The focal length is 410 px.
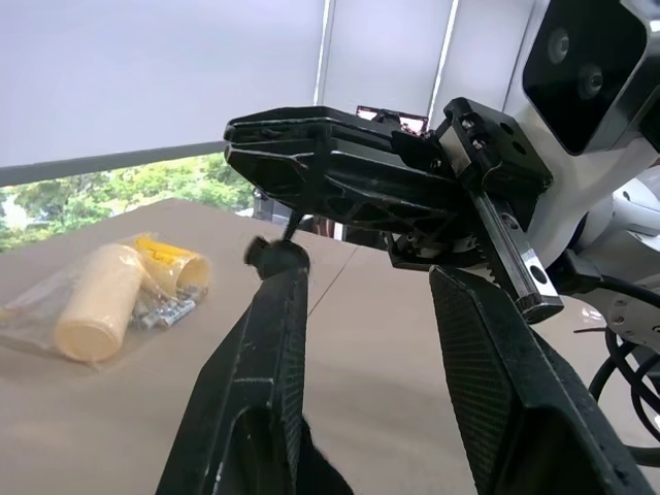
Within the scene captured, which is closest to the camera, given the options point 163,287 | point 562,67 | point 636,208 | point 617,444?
point 617,444

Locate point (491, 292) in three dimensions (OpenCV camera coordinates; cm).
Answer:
(3.1, 0.8, 7.8)

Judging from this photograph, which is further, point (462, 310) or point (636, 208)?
point (636, 208)

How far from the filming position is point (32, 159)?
622 mm

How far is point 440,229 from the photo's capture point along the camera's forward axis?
0.143 metres

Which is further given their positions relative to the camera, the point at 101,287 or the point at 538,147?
the point at 101,287

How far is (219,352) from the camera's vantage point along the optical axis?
68 millimetres

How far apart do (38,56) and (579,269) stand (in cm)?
73.8

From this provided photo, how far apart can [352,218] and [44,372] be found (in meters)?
0.337

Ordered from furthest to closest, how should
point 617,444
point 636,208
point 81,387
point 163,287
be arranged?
point 163,287 > point 81,387 > point 636,208 > point 617,444

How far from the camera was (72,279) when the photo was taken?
1.299ft

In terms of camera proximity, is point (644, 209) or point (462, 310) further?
point (644, 209)

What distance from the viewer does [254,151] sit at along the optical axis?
0.119m

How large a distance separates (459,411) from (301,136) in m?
0.086

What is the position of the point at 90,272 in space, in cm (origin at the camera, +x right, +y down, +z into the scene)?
(-22.3, 2.2, 37.3)

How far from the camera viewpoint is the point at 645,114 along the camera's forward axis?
11.0cm

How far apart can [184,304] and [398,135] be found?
35.4 centimetres

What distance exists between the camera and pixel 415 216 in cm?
13.4

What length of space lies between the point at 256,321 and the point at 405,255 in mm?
96

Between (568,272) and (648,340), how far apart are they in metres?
0.085

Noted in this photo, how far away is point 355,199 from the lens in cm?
12.4

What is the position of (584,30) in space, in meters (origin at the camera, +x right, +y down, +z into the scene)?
(0.071, -0.061, 0.112)

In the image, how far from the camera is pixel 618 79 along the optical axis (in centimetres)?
10.6
